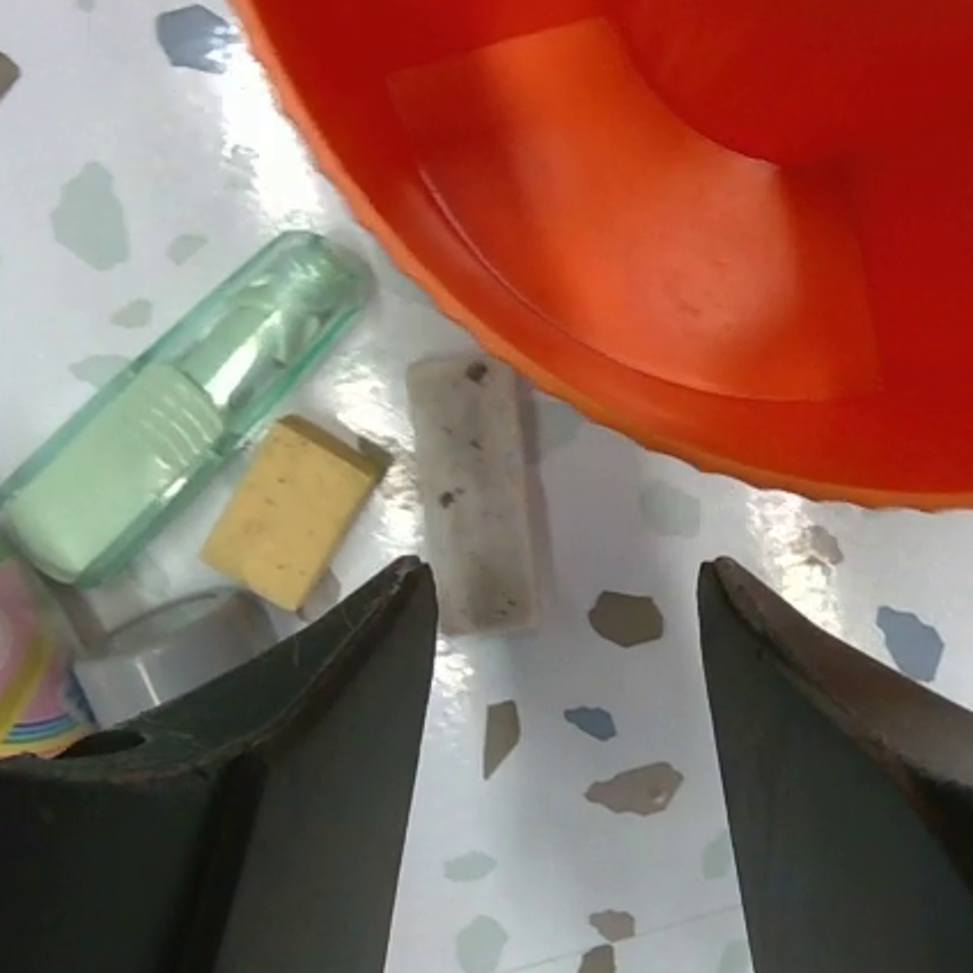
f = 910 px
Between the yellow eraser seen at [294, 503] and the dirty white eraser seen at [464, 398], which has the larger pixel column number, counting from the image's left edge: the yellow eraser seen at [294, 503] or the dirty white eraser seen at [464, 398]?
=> The dirty white eraser.
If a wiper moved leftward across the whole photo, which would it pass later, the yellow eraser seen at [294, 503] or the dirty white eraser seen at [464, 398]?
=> The yellow eraser.
